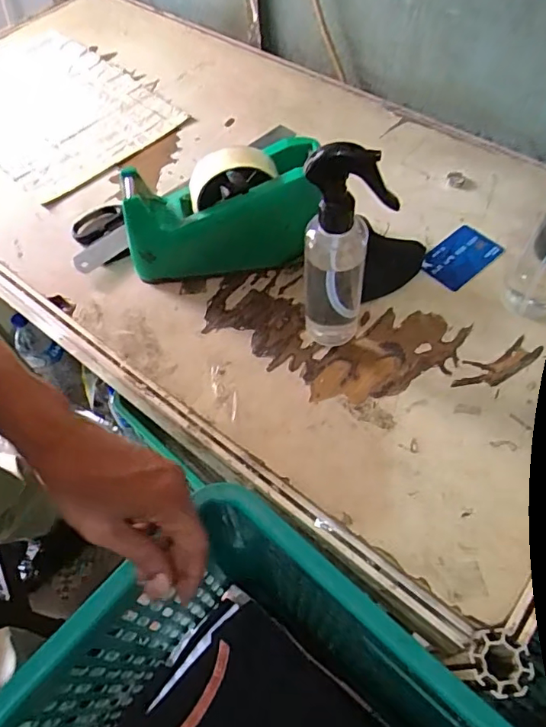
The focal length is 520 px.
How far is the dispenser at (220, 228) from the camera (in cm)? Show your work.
Edge pixels: (127, 231), (321, 195)
Real size: about 19.2 cm
Size in the image = sqrt((321 - 127)^2 + (231 - 195)^2) = 197 px
Depth = focal length * real size / size in the image = 520 * 19.2 / 197 = 50.7 cm
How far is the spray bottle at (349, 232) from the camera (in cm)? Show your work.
Edge pixels: (344, 142), (344, 344)
Real size: about 16.3 cm
Size in the image = 344 - 142 = 202 px
Depth = focal length * real size / size in the image = 520 * 16.3 / 202 = 42.0 cm
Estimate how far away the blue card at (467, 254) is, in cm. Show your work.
Edge pixels: (433, 279), (486, 236)
Real size: about 7.0 cm
Size in the image = sqrt((486 - 433)^2 + (279 - 236)^2) = 68 px
Depth = focal length * real size / size in the image = 520 * 7.0 / 68 = 53.5 cm
